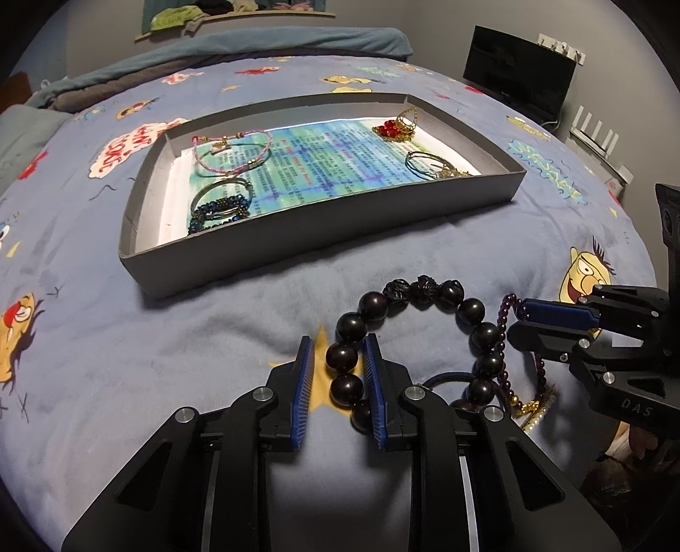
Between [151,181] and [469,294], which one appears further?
[151,181]

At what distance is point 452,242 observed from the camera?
0.153 meters

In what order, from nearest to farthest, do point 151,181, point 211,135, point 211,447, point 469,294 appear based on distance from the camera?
1. point 211,447
2. point 469,294
3. point 151,181
4. point 211,135

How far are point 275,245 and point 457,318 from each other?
9.9 centimetres

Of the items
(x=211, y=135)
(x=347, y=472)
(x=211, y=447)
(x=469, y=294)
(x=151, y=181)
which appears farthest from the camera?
(x=211, y=135)

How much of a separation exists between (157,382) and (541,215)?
302mm

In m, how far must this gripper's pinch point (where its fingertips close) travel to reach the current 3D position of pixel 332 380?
0.026

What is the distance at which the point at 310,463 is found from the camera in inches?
3.37

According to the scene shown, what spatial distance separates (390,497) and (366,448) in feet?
0.089

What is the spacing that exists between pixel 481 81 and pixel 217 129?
175.4cm

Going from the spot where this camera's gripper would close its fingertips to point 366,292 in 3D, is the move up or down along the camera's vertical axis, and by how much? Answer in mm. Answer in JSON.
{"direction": "up", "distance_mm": 29}

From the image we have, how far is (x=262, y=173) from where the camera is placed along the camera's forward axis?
188mm

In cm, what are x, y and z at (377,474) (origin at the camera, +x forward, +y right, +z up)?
(8.6, 1.6, -8.1)

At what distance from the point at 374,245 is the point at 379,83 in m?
0.518

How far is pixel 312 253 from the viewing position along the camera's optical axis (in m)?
0.139

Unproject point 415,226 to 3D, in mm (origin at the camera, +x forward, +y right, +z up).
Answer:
(158, 47, 34)

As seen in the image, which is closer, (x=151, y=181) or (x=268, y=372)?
(x=268, y=372)

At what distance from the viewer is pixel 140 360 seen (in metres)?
0.094

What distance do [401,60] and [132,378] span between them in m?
1.446

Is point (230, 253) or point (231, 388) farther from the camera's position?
point (230, 253)

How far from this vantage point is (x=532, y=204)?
19.8cm

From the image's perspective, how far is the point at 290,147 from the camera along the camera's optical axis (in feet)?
0.708

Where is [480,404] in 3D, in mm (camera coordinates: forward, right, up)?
(99, 65, -57)

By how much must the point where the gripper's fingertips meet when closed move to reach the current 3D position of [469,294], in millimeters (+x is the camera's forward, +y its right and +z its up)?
(0, 71, 28)

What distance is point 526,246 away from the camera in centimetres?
15.7

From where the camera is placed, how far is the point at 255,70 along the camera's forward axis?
0.521 meters

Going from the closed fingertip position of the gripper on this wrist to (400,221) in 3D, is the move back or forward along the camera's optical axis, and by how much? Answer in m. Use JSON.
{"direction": "forward", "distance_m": 0.022}
